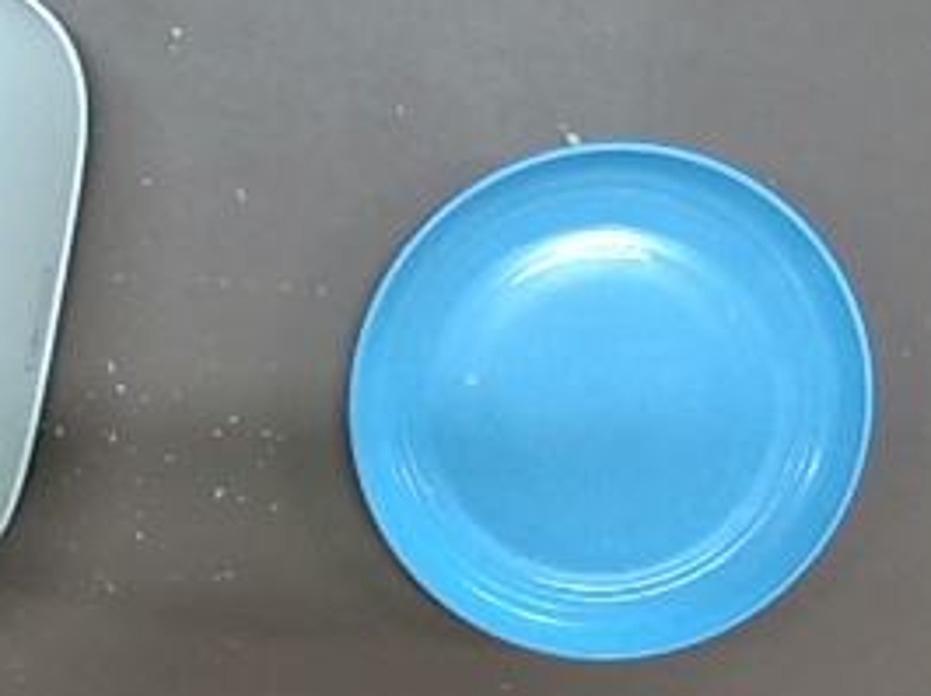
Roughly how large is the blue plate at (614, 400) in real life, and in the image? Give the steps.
Physical size ≈ 19.9 cm
Opposite edges: (348, 402), (873, 402)
Size in the image = 873 - 348 = 525 px
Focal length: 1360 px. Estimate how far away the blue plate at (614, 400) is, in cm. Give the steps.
Depth = focal length × physical size / size in the image = 1360 × 19.9 / 525 = 51.6 cm
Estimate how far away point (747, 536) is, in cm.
53.4
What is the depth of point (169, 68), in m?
0.512
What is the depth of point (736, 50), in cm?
51.7
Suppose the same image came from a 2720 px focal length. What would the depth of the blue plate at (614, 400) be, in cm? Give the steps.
Depth = focal length × physical size / size in the image = 2720 × 19.9 / 525 = 103.1 cm
